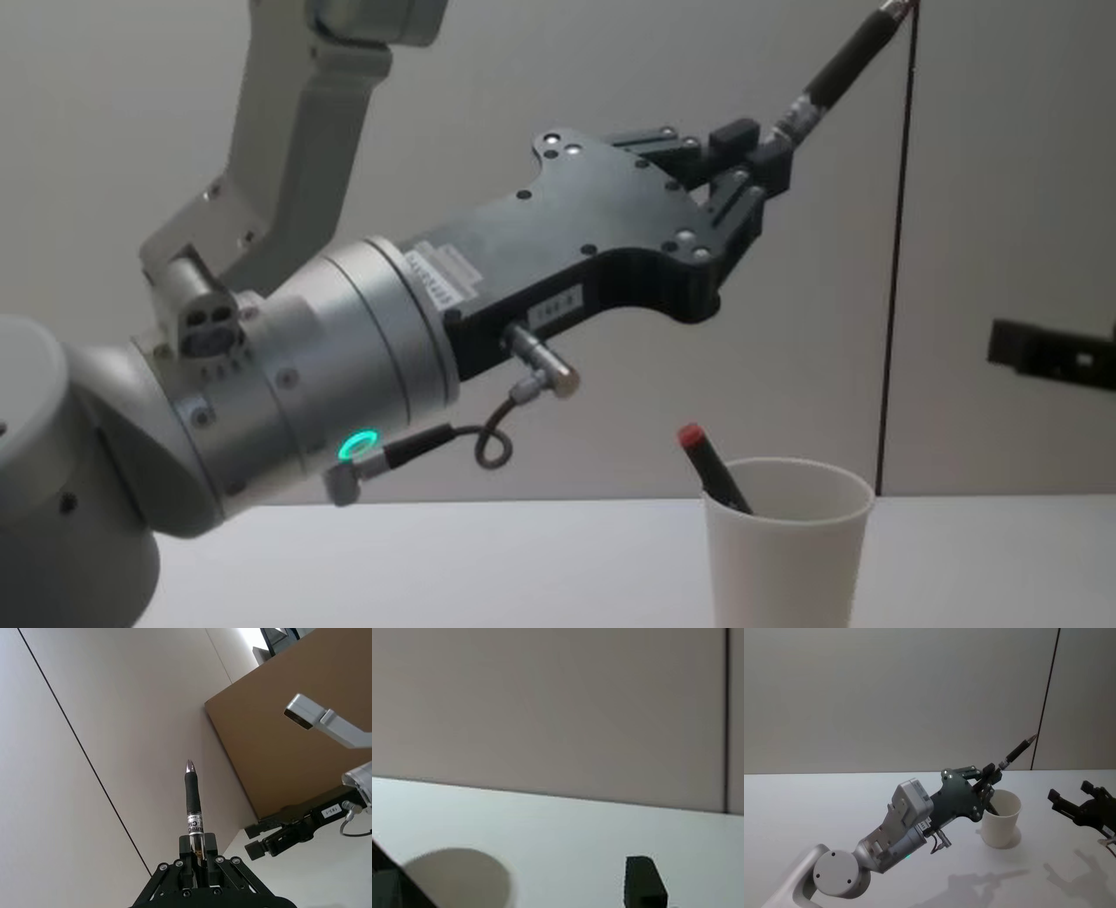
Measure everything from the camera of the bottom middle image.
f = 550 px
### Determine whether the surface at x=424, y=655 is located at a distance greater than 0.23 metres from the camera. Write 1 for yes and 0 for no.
1

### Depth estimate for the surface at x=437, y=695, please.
0.561 metres

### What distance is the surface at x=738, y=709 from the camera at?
0.477 metres

